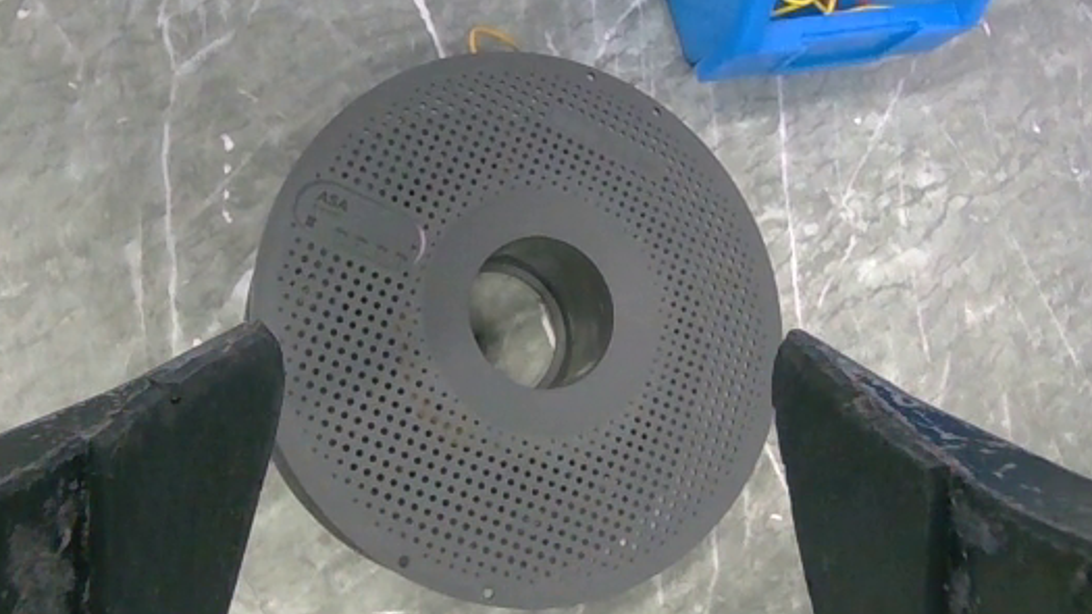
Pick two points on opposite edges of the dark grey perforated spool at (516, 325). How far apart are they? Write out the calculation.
Actual span ≈ 19.5 cm
Edge pixels: (467, 58), (568, 602)
Span in the image = sqrt((568 - 467)^2 + (602 - 58)^2) = 553 px
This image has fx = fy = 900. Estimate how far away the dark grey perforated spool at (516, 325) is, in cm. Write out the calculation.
Distance from the camera = focal length * actual span / span in the image = 900 * 19.5 / 553 = 31.7 cm
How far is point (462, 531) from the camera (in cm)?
29.2
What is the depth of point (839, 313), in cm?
45.0
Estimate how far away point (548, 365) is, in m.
0.386
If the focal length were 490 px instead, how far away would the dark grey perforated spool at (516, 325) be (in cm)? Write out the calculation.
Distance from the camera = focal length * actual span / span in the image = 490 * 19.5 / 553 = 17.3 cm
